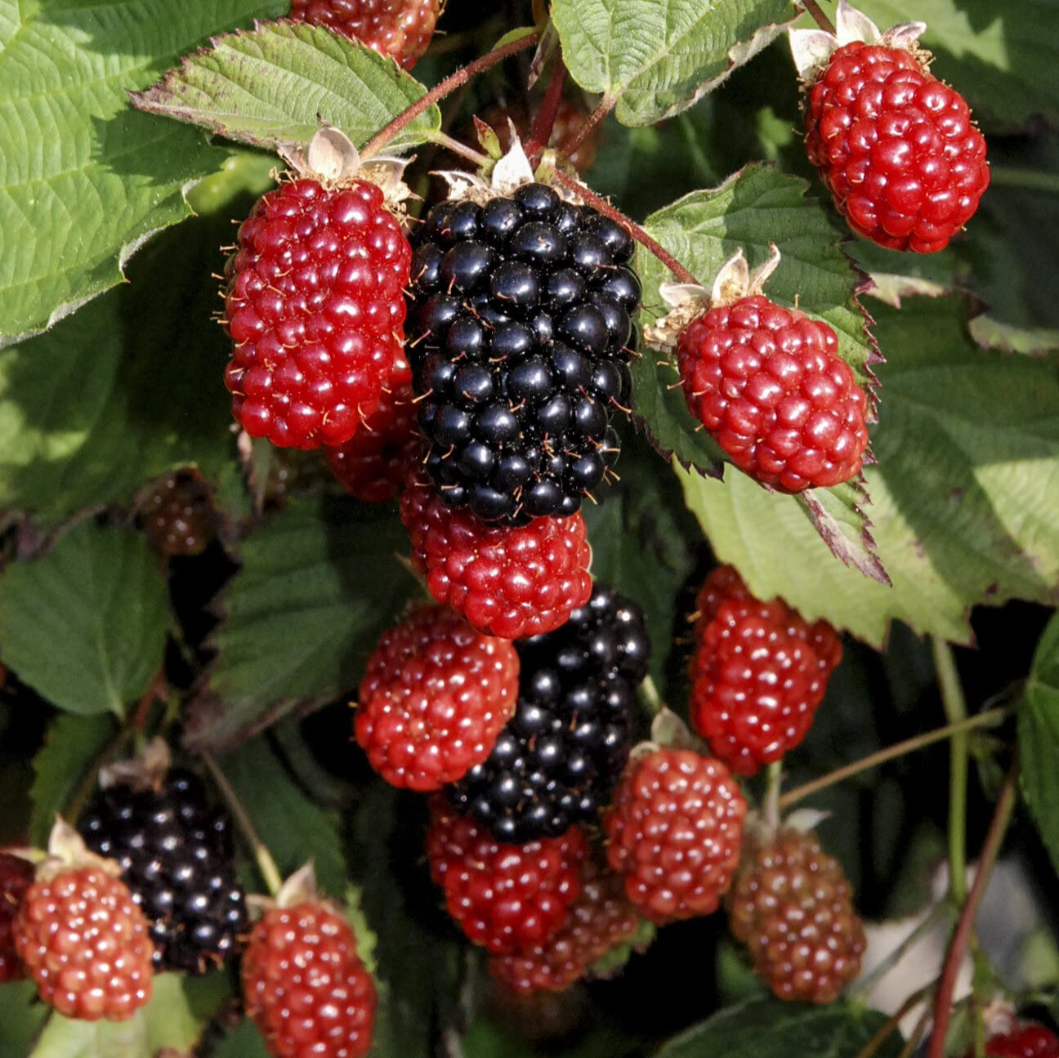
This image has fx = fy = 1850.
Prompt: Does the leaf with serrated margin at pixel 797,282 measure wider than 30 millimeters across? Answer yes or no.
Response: no

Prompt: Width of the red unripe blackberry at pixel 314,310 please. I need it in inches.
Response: Around 0.5 inches across.

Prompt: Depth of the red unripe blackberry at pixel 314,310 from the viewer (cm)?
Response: That's 14.0 centimeters.

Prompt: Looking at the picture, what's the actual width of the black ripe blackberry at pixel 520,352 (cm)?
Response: I'd say 1.7 centimeters.

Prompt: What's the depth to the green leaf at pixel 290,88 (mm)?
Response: The camera is 150 millimeters from the green leaf at pixel 290,88.

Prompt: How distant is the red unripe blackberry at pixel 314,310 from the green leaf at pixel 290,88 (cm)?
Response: ~2.2 centimeters

